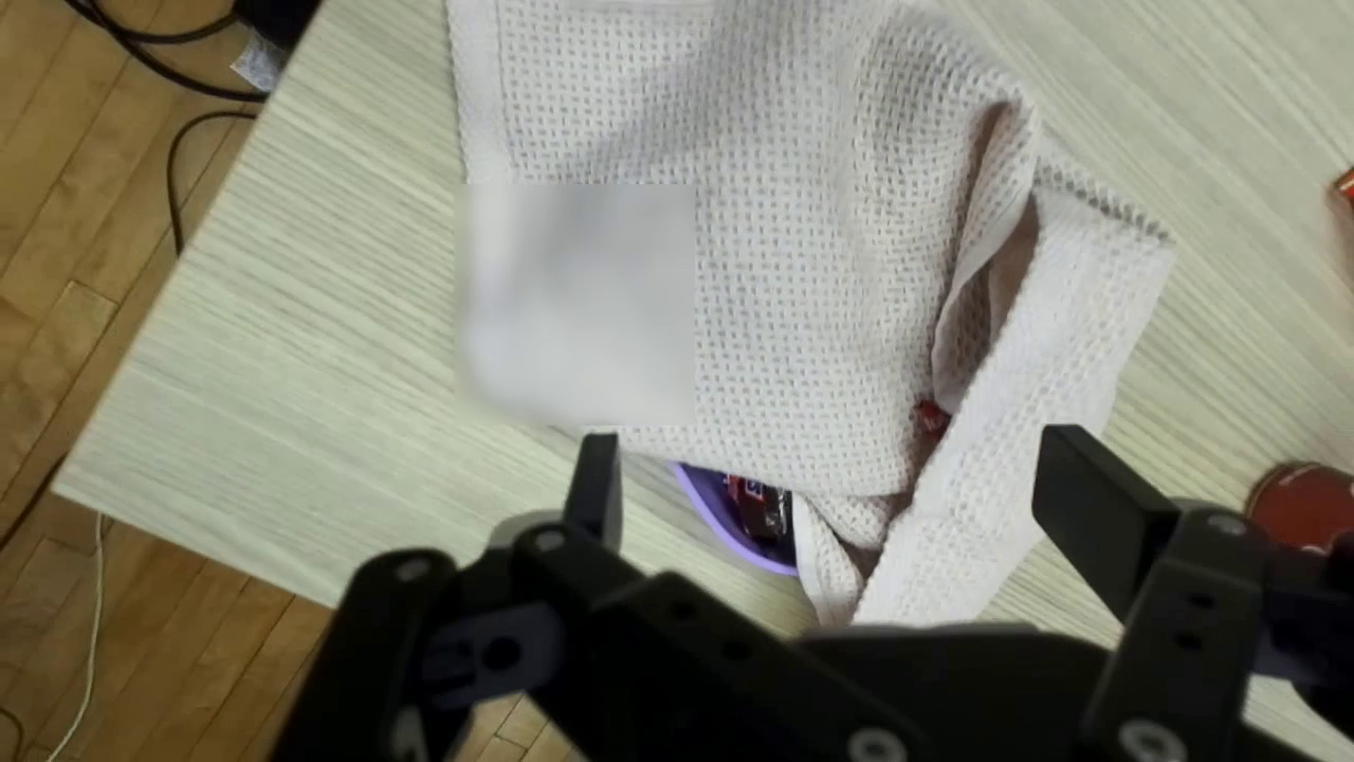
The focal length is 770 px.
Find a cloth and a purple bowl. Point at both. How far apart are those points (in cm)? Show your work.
Cloth: pixel (928, 268), depth ≈ 28.1 cm
Purple bowl: pixel (702, 483), depth ≈ 30.1 cm
Offset across the image ≈ 11.5 cm
Depth offset = 30.1 − 28.1 = 2.0 cm
Distance = √(offset across the image² + depth offset²) = √(11.5² + 2.0²) = 11.7 cm
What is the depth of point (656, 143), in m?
0.28
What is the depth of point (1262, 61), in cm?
33.6
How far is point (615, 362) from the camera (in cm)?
28.5
